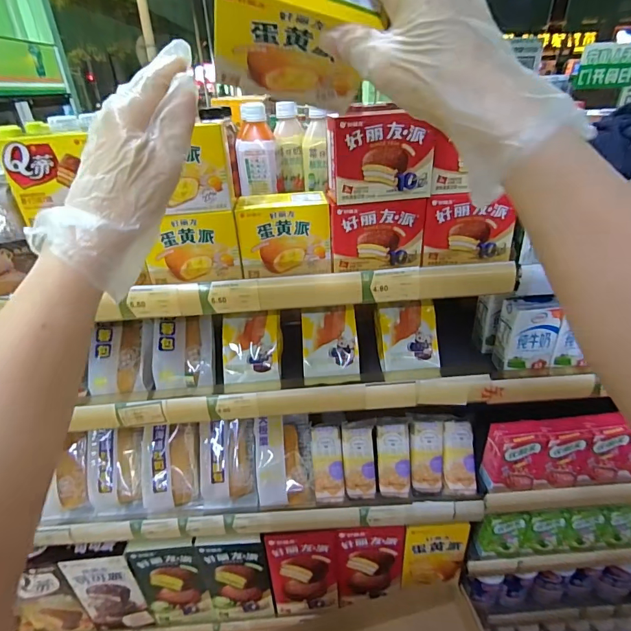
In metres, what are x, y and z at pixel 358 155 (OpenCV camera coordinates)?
(0.044, -0.164, 0.406)

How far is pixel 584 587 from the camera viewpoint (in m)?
0.783

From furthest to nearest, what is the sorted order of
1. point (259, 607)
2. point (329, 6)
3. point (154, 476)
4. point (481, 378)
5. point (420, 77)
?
point (259, 607)
point (154, 476)
point (481, 378)
point (329, 6)
point (420, 77)

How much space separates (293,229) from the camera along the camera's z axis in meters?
0.452

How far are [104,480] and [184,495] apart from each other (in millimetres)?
124

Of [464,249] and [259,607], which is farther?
[259,607]

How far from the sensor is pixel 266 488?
602 millimetres

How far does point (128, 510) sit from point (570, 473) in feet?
2.226

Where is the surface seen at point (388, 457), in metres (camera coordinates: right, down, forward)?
(0.112, 0.219, 0.611)

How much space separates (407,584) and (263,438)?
39.8cm

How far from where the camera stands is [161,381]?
0.558 metres

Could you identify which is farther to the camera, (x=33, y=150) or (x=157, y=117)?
(x=33, y=150)

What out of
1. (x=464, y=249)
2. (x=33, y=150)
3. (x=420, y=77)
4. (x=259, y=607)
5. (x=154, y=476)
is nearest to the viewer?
(x=420, y=77)

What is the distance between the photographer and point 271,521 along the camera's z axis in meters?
0.611

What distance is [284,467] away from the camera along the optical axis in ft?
1.997

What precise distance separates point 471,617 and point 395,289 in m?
0.566

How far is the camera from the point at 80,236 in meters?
0.237

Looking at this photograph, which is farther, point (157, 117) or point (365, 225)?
point (365, 225)

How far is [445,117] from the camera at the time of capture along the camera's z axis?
213 millimetres

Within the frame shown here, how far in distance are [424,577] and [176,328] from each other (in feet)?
1.996

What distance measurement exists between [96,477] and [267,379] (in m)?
0.316

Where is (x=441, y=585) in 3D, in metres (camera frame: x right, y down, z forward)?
(0.219, 0.470, 0.691)

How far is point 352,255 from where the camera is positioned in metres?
0.463
